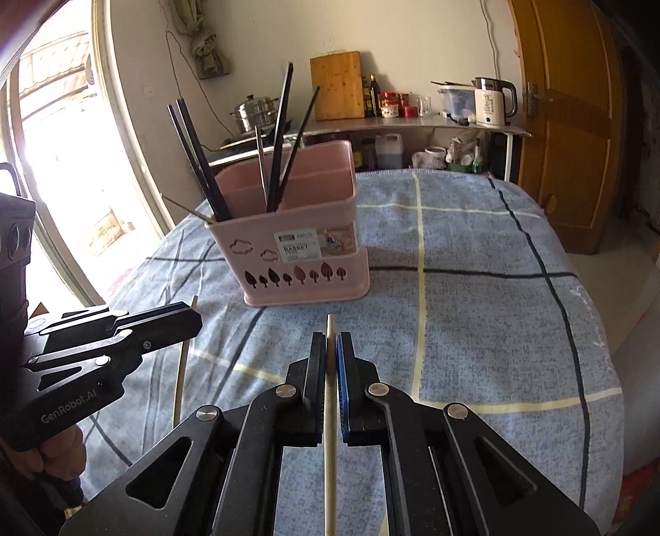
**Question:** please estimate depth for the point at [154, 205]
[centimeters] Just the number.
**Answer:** 116.9

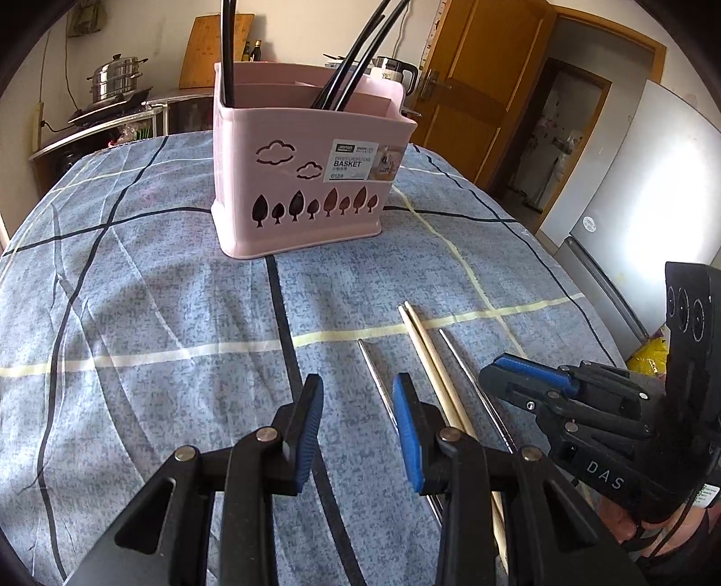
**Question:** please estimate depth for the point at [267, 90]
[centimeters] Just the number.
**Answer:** 13.9

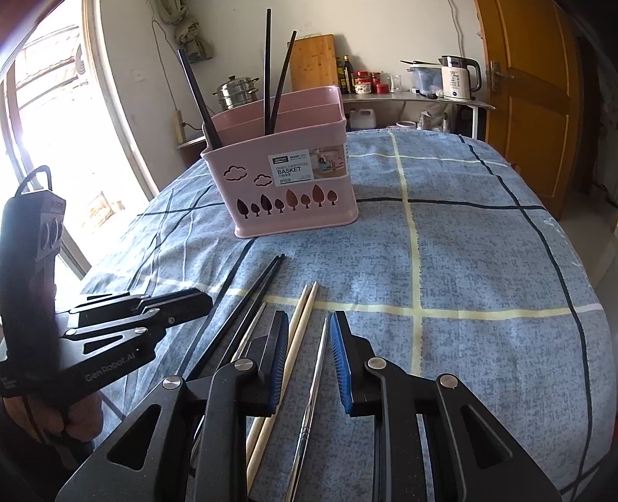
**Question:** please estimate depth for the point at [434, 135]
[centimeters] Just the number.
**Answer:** 40.6

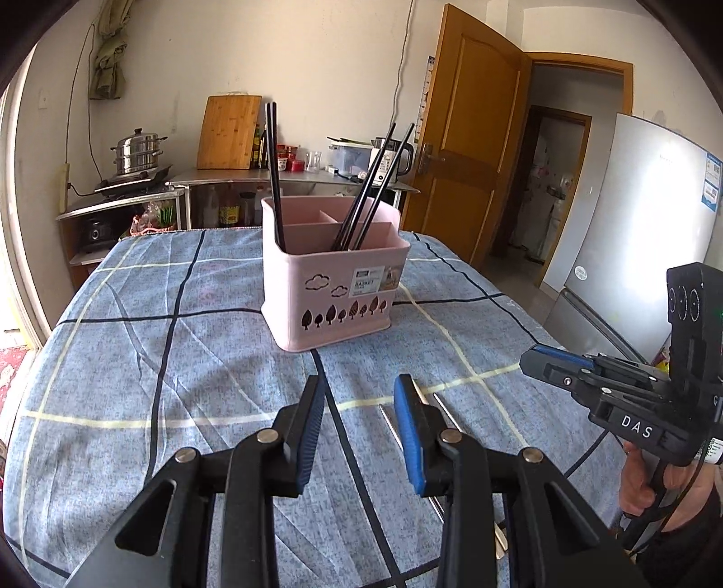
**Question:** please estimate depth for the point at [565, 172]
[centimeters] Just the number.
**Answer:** 255.3

